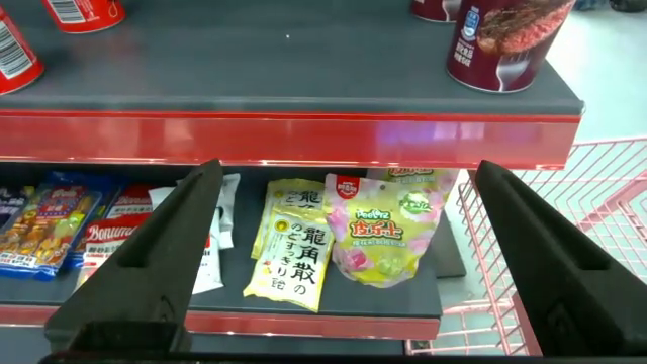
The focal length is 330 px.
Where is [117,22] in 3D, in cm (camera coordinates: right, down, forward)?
(-21.1, -16.8, 34.4)

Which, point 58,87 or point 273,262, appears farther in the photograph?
point 273,262

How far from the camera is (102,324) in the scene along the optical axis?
0.208 feet

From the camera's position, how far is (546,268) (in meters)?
0.083

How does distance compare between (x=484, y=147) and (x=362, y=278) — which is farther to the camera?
(x=362, y=278)

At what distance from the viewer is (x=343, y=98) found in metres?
0.238

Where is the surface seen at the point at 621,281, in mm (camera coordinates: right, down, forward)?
(66, 21, 72)

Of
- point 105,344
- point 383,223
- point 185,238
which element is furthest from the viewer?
point 383,223

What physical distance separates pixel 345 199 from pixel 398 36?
248 millimetres

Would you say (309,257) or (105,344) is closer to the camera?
(105,344)

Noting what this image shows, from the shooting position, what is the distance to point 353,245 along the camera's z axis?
0.525 meters

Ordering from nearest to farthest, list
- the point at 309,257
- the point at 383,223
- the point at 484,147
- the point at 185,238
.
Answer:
1. the point at 185,238
2. the point at 484,147
3. the point at 383,223
4. the point at 309,257

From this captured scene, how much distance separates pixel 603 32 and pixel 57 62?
124.47 inches

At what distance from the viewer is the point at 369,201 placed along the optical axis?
48.7 centimetres

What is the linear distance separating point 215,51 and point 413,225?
13.38 inches

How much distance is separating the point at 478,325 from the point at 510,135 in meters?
0.954

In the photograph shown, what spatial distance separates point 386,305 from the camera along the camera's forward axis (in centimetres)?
55.4

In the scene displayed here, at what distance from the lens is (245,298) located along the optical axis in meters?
0.567

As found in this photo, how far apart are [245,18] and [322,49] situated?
0.114m

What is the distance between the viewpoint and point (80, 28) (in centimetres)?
32.6

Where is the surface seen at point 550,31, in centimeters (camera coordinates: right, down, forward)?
(14.7, -9.7, 21.0)

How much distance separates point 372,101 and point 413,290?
1.412 ft

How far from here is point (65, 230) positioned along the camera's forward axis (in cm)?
63.4
